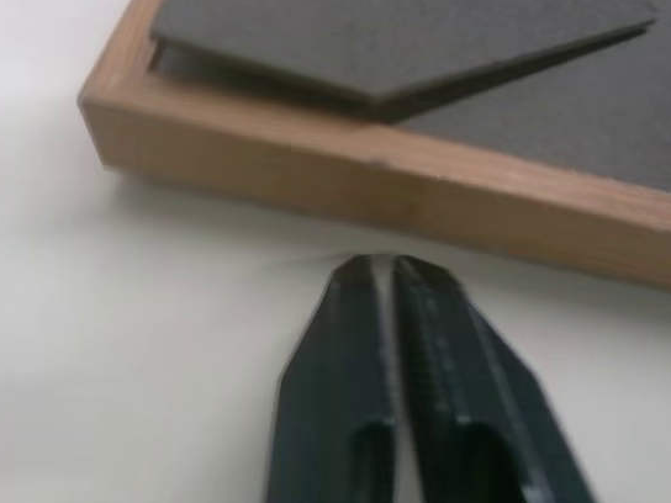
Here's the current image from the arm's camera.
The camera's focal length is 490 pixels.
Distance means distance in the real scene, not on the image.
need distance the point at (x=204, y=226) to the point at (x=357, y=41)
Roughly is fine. It's about 5 centimetres.
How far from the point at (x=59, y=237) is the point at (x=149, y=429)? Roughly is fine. Roughly 4 centimetres in a straight line.
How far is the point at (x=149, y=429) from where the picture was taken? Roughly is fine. The camera is 9 centimetres from the point at (x=149, y=429).
